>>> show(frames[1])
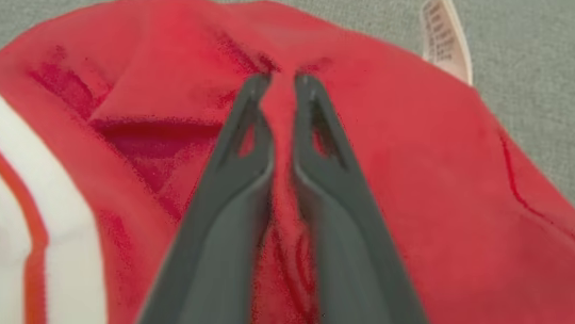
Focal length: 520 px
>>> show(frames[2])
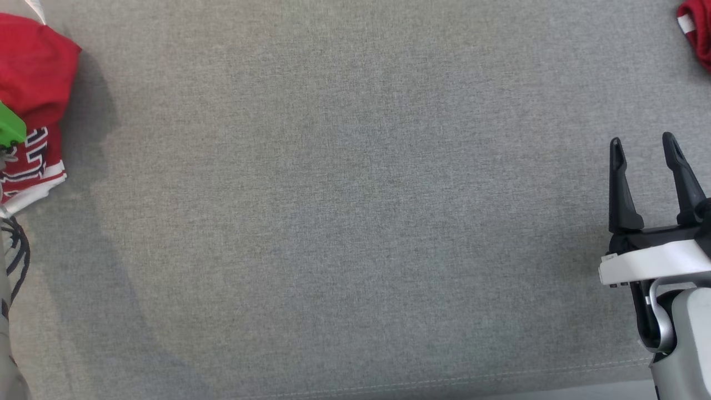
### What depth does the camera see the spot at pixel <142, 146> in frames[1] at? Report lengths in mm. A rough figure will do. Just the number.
138

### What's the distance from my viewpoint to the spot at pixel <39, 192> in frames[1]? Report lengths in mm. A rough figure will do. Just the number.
123

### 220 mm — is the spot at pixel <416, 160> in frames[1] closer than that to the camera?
Yes

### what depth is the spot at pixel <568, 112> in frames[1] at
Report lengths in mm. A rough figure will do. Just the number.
201

